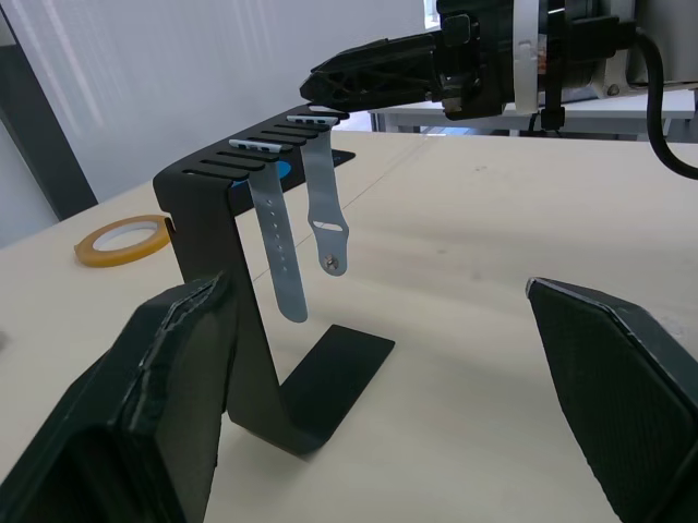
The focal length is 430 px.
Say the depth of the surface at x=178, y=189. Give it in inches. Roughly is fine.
That's 7 in.
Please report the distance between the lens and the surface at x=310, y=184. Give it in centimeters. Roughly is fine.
Roughly 23 cm.
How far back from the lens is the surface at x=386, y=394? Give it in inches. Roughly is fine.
Roughly 11 in from the viewpoint.
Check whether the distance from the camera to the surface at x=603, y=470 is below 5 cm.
Nope
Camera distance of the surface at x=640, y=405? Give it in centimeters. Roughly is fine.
6 cm or so.
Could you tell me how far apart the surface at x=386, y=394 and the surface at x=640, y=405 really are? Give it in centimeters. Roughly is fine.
I get 22 cm.
